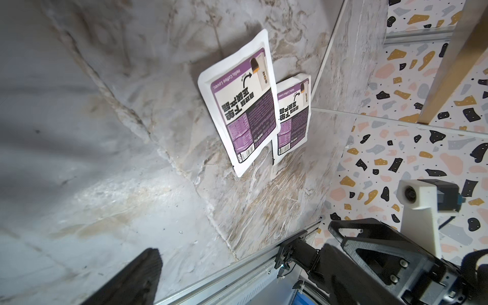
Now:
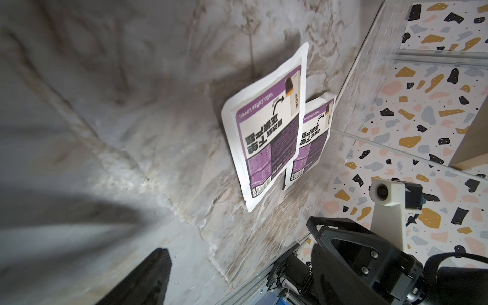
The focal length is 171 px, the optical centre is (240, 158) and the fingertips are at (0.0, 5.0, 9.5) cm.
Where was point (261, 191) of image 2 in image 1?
[246, 158]
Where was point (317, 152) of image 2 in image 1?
[301, 129]
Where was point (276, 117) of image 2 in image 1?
[247, 90]
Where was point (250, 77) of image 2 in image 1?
[220, 59]
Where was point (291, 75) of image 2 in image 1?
[256, 56]
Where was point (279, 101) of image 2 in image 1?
[247, 77]
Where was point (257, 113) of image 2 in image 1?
[228, 85]
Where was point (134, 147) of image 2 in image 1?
[137, 107]
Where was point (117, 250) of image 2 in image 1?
[132, 186]
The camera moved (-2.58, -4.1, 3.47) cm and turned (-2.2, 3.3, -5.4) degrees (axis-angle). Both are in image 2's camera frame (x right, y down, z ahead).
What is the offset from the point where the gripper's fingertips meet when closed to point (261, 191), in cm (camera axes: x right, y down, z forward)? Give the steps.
Match in image 1: (246, 158)
Lens distortion: small
With the camera's turn undone = (246, 158) rotated by (2.2, -3.3, 5.4) degrees = (236, 152)
Disparity in y = 152 − 191 = -39 px
Pixels from centre = 152 − 158 = -6 px
Depth = (focal length × move down − pixels from centre × move ahead) / disparity = (171 × (-4.1) − (-6) × 3.47) / (-39) = (-701.1 − (-20.82)) / (-39) = -680.28 / (-39) = 17.4 cm
Right of the camera ≈ 2.0 cm
Down from the camera ≈ 3.2 cm
From the fingertips = (right, down, depth) − fingertips = (2.0, 3.2, 17.4) − (0.0, 5.0, 9.5) = (2.0, -1.8, 7.9) cm
Between the fingers? no
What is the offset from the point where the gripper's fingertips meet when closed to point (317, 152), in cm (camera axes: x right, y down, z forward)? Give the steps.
Match in image 1: (301, 129)
Lens distortion: small
With the camera's turn undone = (301, 129) rotated by (2.2, -3.3, 5.4) degrees = (293, 128)
Disparity in x = 293 − 317 = -24 px
Pixels from centre = 293 − 240 = 53 px
Depth = (focal length × move right − pixels from centre × move ahead) / disparity = (171 × (-2.58) − 53 × 3.47) / (-24) = (-441.18 − 183.91) / (-24) = -625.09 / (-24) = 26.0 cm
Right of the camera ≈ 11.6 cm
Down from the camera ≈ -0.8 cm
From the fingertips = (right, down, depth) − fingertips = (11.6, -0.8, 26.0) − (0.0, 5.0, 9.5) = (11.6, -5.8, 16.5) cm
Between the fingers? no
